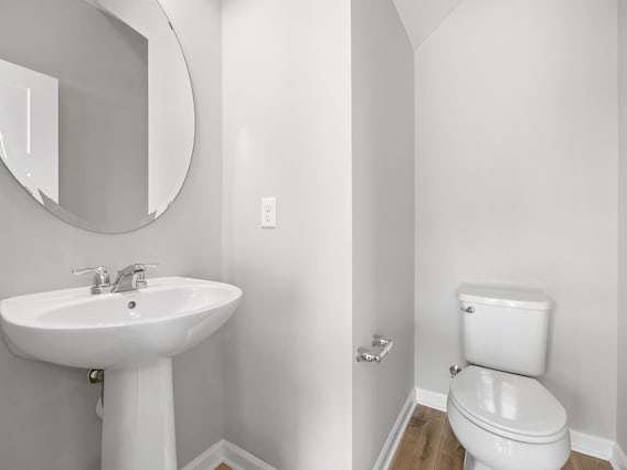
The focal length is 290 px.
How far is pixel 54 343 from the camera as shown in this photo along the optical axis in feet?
1.96

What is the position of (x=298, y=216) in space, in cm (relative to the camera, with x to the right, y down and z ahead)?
(-5, -7, 111)

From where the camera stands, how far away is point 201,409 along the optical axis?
1.26 meters

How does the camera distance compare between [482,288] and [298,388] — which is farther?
[482,288]

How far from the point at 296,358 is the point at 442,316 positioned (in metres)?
1.00

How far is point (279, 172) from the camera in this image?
116cm

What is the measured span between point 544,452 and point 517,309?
58 centimetres

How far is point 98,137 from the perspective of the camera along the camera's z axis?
98 centimetres

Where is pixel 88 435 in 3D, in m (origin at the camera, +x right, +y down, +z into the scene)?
(-0.71, 0.63, 0.94)

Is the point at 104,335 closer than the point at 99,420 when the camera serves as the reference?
Yes

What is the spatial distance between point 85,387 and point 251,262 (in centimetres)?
66

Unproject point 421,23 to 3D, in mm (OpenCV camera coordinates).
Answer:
(596, -1166, 1620)

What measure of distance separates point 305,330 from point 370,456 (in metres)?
0.56

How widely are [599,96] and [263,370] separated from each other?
1954 mm

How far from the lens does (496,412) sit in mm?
998

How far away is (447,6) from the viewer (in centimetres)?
161

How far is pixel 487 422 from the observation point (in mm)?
953

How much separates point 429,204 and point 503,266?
508mm

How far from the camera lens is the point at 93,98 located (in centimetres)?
97

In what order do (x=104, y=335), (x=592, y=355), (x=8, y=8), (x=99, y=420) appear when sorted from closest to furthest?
(x=104, y=335)
(x=8, y=8)
(x=99, y=420)
(x=592, y=355)

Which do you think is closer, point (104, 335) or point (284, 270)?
point (104, 335)

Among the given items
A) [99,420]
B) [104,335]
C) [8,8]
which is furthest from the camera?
[99,420]

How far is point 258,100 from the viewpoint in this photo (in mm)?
1225
